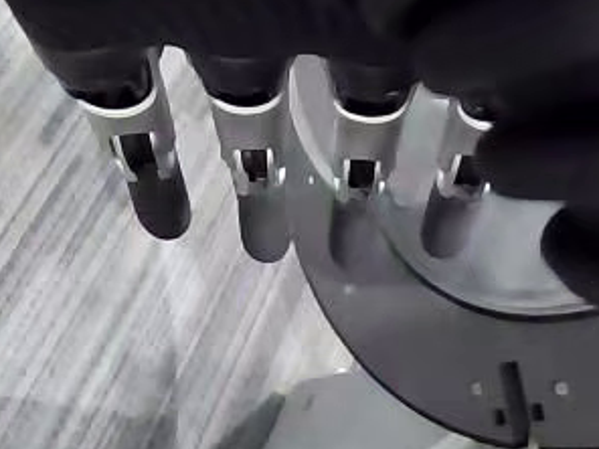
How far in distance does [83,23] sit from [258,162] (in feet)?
0.30

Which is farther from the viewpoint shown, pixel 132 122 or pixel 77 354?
pixel 77 354

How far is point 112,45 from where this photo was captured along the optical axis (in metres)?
0.09

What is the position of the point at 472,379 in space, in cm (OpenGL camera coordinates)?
(9.7, -8.7, -32.9)

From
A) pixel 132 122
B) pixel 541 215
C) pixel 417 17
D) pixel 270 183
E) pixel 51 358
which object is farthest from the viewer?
pixel 51 358

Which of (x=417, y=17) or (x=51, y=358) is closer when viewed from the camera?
(x=417, y=17)

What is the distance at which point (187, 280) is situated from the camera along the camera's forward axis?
650mm

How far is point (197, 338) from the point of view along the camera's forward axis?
0.63m

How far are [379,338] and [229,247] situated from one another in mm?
327

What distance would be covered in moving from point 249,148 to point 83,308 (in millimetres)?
476

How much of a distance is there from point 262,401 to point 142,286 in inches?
6.61

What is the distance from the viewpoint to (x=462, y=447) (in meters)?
0.37

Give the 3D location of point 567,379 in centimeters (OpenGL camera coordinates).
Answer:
(13.2, -7.6, -28.3)

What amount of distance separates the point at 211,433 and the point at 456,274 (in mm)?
370

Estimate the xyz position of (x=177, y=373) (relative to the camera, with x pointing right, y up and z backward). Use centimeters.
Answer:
(-12.1, -14.8, -61.2)

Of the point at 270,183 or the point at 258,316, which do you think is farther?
the point at 258,316

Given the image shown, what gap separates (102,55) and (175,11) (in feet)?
0.10

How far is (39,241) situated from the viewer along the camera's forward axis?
598 millimetres

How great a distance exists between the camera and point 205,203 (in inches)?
27.13

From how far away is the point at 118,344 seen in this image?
0.60 meters

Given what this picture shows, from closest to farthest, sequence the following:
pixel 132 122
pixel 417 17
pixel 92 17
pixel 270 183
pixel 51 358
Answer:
pixel 417 17 → pixel 92 17 → pixel 132 122 → pixel 270 183 → pixel 51 358

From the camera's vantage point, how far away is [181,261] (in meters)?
0.65

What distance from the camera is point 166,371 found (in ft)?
2.00
